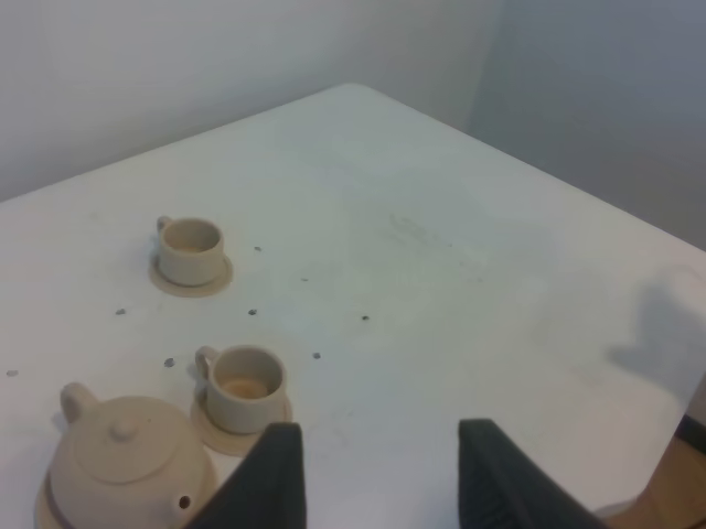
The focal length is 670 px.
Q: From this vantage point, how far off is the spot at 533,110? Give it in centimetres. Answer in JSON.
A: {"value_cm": 125.2}
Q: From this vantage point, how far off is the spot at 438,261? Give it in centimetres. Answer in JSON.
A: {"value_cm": 67.6}
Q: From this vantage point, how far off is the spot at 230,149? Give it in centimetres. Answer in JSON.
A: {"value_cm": 75.9}
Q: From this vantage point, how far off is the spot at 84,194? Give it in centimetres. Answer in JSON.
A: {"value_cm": 63.9}
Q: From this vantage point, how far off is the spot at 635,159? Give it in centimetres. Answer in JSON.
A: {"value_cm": 116.9}
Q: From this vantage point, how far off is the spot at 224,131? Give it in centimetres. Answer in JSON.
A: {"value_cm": 78.7}
